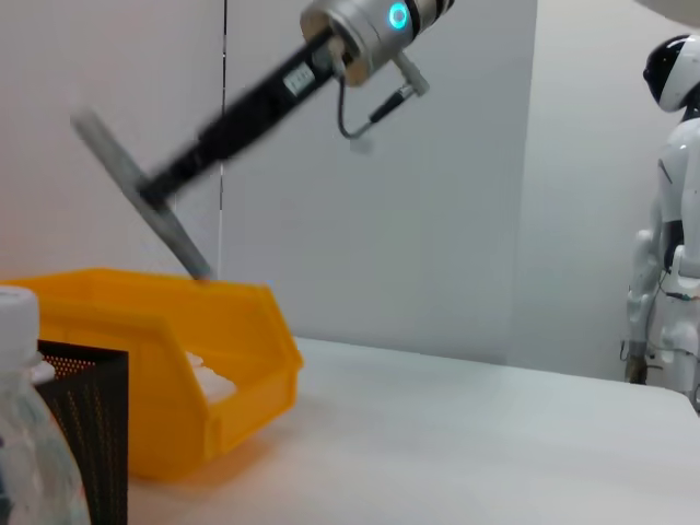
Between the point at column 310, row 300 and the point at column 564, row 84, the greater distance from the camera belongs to the point at column 564, row 84.
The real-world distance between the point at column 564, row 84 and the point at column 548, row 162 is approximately 27.0cm.
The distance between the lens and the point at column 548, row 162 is 238.1cm.
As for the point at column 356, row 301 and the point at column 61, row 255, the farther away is the point at column 356, row 301.
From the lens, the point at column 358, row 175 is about 84.8cm away.
